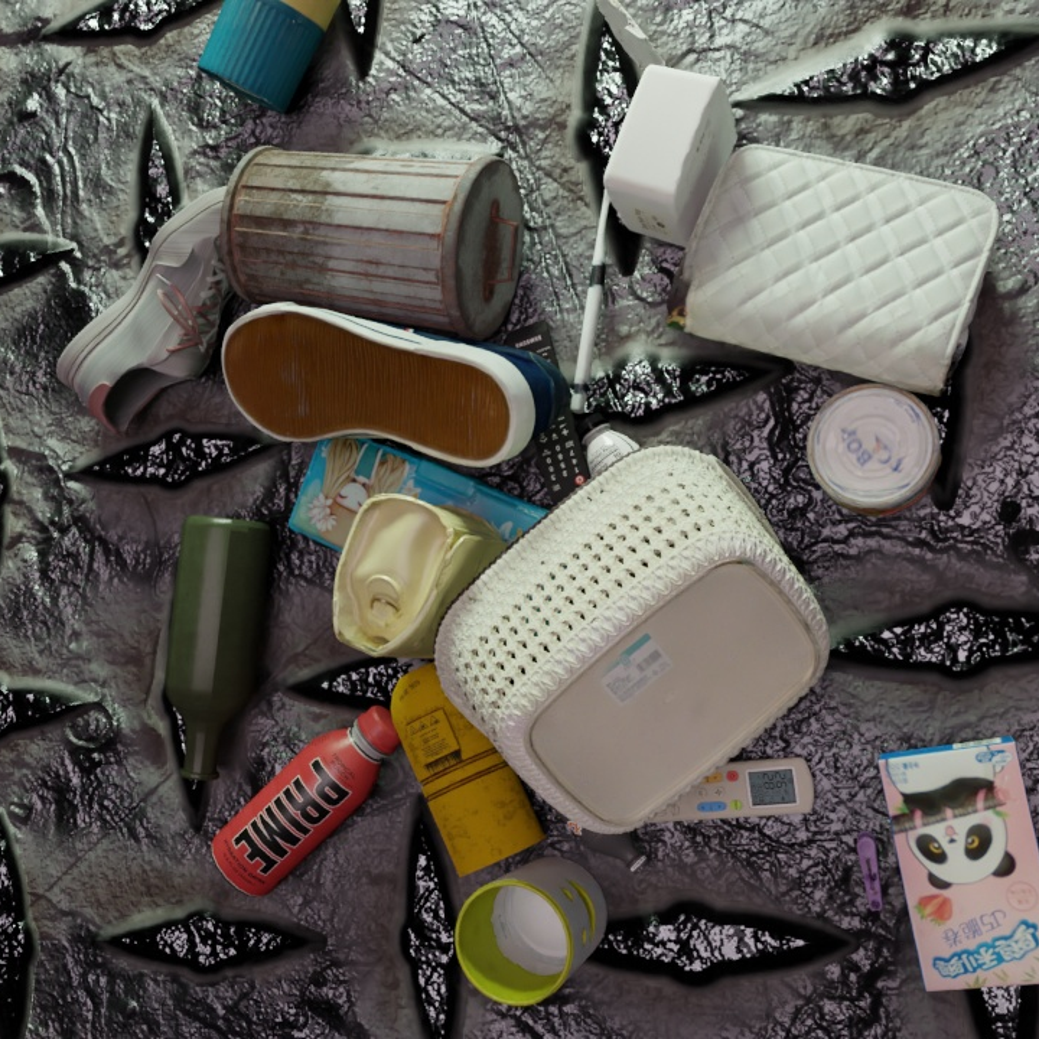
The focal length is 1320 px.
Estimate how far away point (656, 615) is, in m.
0.789
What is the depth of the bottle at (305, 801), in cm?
102.0
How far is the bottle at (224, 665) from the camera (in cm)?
105.4
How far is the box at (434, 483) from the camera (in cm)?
101.2
